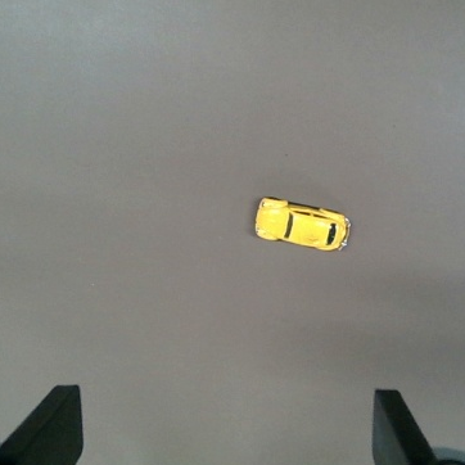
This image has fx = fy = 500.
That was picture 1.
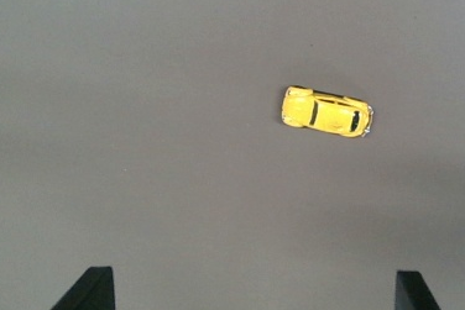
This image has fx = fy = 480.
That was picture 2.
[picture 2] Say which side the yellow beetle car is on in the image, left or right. right
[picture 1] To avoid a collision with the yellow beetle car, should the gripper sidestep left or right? left
